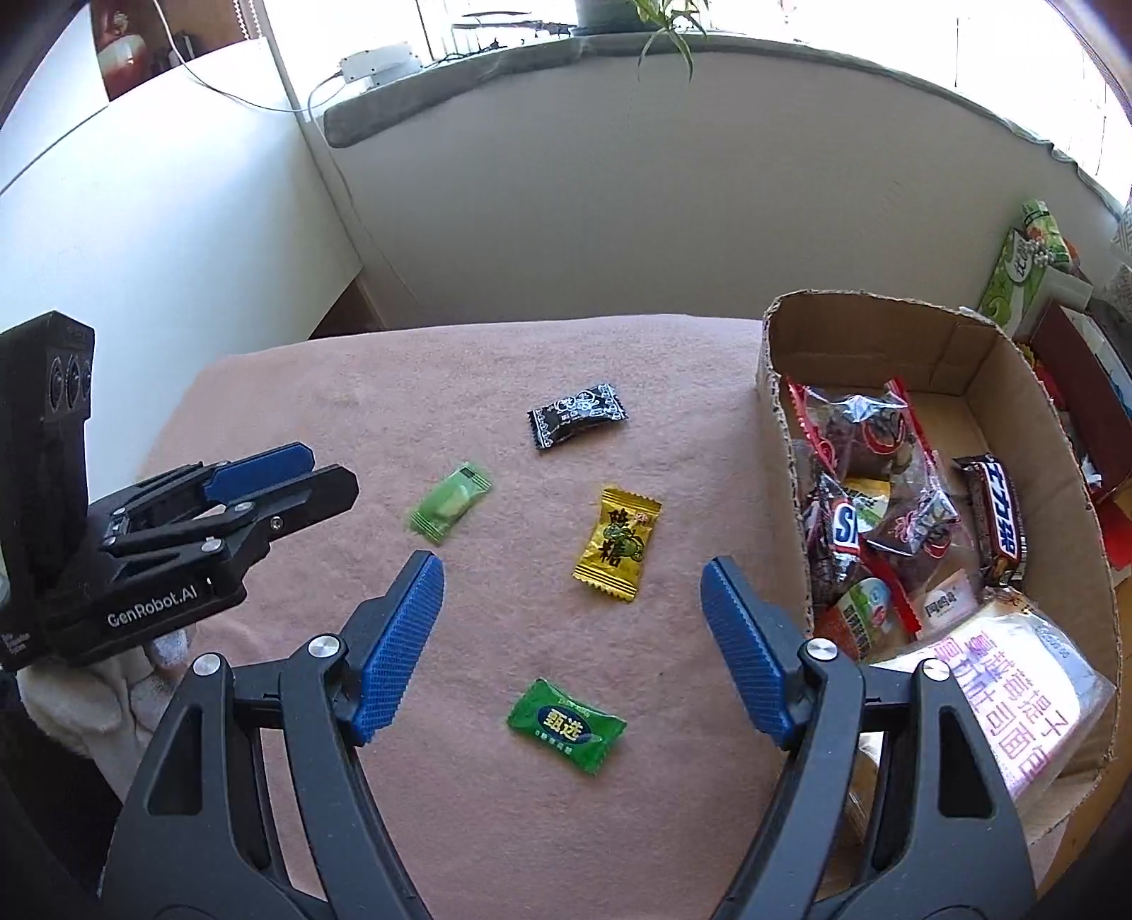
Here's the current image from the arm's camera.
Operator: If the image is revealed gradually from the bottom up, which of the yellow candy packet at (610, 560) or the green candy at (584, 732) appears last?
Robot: The yellow candy packet
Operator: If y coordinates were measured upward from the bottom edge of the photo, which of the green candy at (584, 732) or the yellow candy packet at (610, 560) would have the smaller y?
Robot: The green candy
